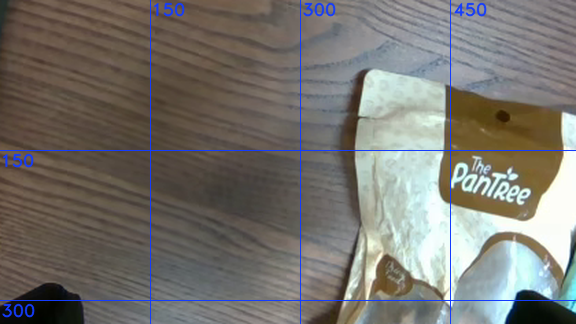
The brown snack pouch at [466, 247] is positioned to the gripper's right.
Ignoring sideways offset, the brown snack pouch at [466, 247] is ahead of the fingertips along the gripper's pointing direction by 11.1 cm.
